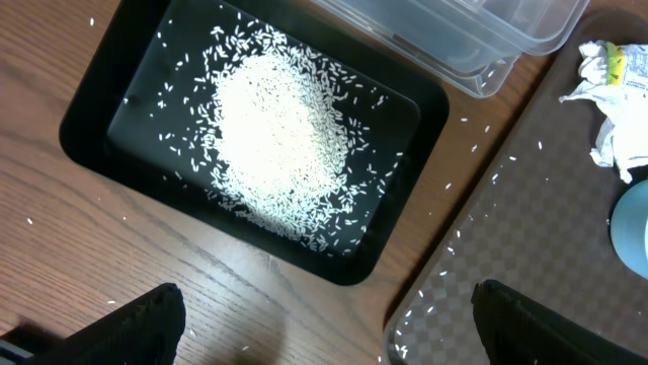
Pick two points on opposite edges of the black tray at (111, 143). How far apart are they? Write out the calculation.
Actual size ≈ 27.9 cm
Edge pixels: (101, 43), (411, 188)
Size in pixels = √((411 − 101)² + (188 − 43)²) = 342 px
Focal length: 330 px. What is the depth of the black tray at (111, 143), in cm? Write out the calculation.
Depth = focal length × actual size / size in pixels = 330 × 27.9 / 342 = 26.9 cm
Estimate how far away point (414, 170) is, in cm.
29.7
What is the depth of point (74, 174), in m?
0.29
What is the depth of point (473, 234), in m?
0.32
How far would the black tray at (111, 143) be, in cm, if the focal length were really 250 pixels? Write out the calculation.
Depth = focal length × actual size / size in pixels = 250 × 27.9 / 342 = 20.4 cm
